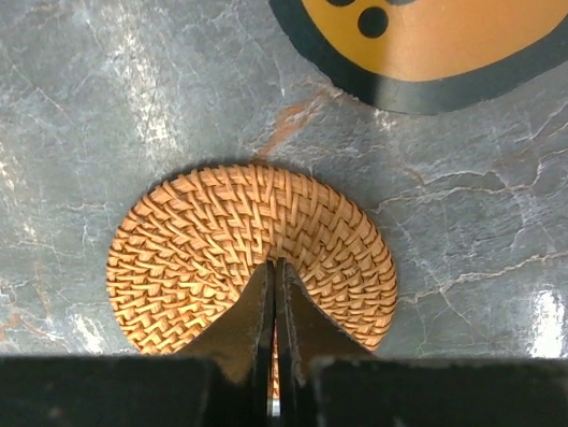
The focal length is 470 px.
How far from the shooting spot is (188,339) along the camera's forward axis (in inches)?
6.55

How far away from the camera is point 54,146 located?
14.3cm

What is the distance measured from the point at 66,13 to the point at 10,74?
2.6cm

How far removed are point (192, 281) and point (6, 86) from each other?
8.1cm

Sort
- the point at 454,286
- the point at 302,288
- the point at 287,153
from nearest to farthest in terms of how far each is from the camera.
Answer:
1. the point at 302,288
2. the point at 287,153
3. the point at 454,286

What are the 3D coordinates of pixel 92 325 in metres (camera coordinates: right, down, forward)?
(-0.074, 0.043, 0.179)

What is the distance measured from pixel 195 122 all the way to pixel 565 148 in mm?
108

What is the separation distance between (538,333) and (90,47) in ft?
0.58

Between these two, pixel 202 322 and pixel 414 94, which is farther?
pixel 202 322

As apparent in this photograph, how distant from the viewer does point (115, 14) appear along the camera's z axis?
124 millimetres

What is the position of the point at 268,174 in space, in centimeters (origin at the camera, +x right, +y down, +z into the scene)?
(-0.5, -1.2, 14.1)

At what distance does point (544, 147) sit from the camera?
13.5 cm

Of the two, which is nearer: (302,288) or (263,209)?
(302,288)

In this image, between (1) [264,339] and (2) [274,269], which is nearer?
(1) [264,339]

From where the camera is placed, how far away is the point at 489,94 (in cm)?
12.8

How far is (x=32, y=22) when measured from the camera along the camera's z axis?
125mm

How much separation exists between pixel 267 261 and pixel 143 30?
75 millimetres

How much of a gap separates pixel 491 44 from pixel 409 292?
0.08m

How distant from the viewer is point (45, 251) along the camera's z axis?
0.533ft

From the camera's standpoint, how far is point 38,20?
125mm

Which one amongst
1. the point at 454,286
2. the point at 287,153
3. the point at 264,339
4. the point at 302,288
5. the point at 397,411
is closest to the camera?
the point at 397,411

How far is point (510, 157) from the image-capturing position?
0.14m

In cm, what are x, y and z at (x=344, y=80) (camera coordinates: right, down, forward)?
(1.6, -3.6, 12.8)
